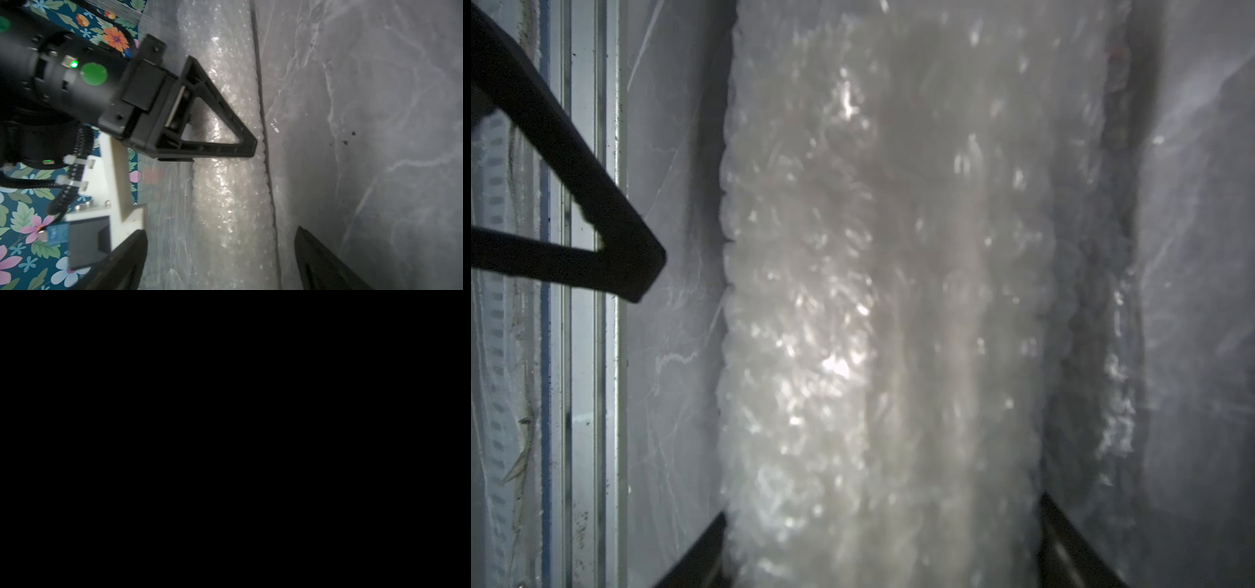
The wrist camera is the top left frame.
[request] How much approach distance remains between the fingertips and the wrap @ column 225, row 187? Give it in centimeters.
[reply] 4.7 cm
